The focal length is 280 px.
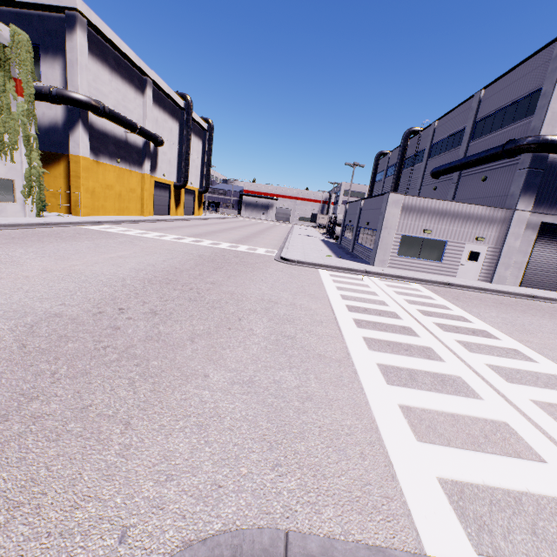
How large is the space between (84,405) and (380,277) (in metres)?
15.6

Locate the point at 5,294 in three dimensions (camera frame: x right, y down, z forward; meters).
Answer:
(-6.92, 0.41, 7.07)

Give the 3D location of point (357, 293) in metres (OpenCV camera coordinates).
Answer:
(3.44, 0.66, 12.16)

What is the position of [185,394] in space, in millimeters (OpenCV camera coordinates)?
(-1452, 1820, 4363)

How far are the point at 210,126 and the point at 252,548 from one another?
55.5 m

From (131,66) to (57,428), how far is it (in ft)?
119

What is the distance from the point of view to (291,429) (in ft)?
13.0

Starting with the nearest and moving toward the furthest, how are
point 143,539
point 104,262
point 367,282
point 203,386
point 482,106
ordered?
1. point 143,539
2. point 203,386
3. point 104,262
4. point 367,282
5. point 482,106

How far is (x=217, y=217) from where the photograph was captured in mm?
58375

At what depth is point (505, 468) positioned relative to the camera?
380 centimetres

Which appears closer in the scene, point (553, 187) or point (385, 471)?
point (385, 471)

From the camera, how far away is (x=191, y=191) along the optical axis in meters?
48.9

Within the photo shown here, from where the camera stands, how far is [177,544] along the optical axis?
2.46 m

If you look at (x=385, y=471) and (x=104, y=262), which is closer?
(x=385, y=471)

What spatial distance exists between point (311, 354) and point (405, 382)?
77.0 inches

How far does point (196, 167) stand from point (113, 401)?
51084mm

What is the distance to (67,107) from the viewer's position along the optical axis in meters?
22.6

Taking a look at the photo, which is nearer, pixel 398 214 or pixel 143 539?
pixel 143 539

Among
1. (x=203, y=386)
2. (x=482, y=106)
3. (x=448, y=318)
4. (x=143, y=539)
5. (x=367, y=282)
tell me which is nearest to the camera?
(x=143, y=539)

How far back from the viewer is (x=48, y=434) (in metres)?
3.35

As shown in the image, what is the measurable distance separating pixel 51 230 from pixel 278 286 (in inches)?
607

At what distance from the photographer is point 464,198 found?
2380cm

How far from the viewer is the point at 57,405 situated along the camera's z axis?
3.81 metres
